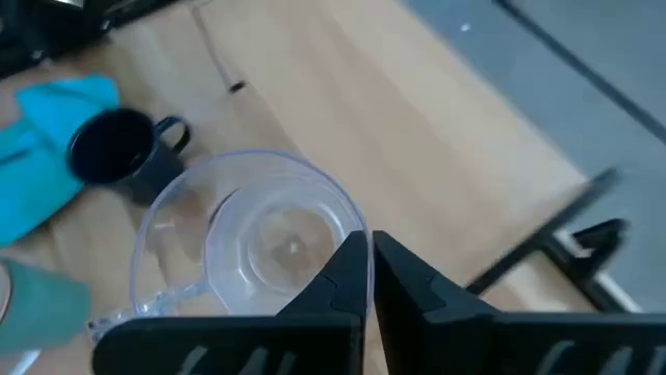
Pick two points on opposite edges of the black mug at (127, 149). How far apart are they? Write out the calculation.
True size ≈ 10.0 cm
Endpoints: (119, 191), (135, 110)
Apparent size = √((135 - 119)² + (191 - 110)²) = 83 px
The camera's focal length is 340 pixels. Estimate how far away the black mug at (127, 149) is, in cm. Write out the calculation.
Distance from the camera = focal length × true size / apparent size = 340 × 10.0 / 83 = 41.0 cm
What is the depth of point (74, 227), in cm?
43.7
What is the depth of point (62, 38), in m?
0.525
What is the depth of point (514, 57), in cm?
161.7
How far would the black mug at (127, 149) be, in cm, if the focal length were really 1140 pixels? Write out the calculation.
Distance from the camera = focal length × true size / apparent size = 1140 × 10.0 / 83 = 137.3 cm
